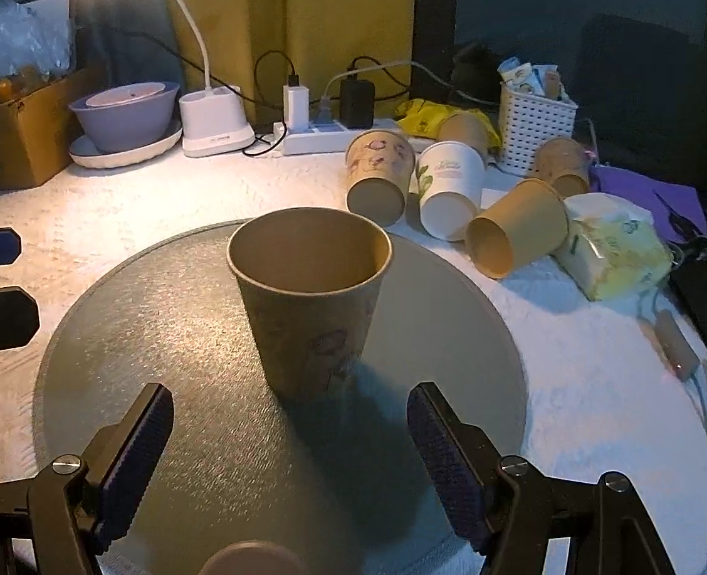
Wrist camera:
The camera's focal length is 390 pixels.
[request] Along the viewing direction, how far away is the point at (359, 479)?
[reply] It's roughly 16.5 centimeters from the lens.
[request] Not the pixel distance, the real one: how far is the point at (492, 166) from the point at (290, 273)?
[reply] 40.0 centimeters or so.
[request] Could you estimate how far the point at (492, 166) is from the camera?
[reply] Close to 48.8 centimeters.
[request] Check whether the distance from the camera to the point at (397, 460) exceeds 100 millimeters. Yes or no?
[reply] yes
